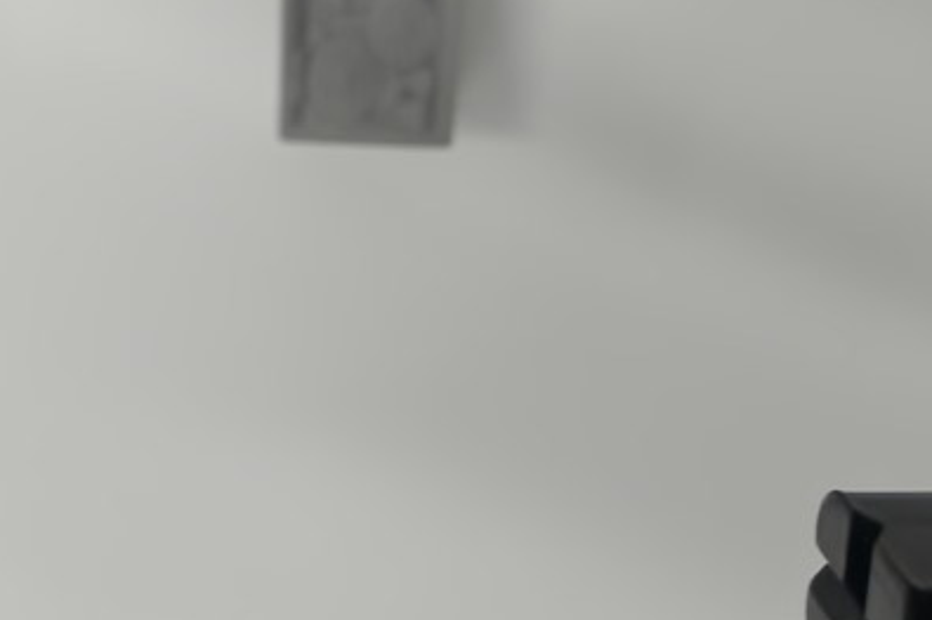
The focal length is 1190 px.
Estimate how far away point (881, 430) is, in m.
0.445
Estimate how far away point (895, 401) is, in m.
0.441
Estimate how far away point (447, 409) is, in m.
0.445
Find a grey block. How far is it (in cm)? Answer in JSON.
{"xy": [371, 15], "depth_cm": 35.7}
